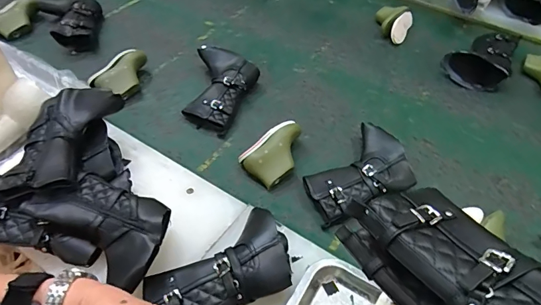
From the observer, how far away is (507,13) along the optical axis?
40.23 inches

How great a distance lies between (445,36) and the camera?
1033 mm

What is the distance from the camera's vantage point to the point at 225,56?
858mm

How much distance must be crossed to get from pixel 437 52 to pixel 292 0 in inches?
16.82

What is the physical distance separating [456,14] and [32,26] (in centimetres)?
108.2

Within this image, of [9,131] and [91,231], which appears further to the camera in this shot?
[9,131]

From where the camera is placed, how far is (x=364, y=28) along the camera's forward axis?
1.026m

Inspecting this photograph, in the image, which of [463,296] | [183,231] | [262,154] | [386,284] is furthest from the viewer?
[262,154]

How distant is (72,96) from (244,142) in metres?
0.304

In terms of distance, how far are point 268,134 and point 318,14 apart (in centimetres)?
51.7

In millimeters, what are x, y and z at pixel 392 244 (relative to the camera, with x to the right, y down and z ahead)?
(100, 76, 323)

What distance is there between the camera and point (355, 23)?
1043 millimetres

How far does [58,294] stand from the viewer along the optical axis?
1.000 ft

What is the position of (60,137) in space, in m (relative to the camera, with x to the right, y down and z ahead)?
(-0.315, -0.022, 0.591)

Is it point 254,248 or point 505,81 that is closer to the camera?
point 254,248

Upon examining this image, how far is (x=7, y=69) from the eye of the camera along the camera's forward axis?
66.3 centimetres

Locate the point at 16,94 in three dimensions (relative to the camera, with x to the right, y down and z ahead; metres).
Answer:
(-0.411, -0.094, 0.640)

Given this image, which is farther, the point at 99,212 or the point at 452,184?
the point at 452,184

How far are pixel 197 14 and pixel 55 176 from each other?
27.31 inches

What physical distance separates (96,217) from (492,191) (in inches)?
25.83

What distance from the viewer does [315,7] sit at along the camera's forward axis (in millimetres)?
1102

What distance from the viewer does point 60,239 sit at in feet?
1.734

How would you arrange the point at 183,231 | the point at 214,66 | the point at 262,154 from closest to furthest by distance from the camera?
the point at 183,231 → the point at 262,154 → the point at 214,66
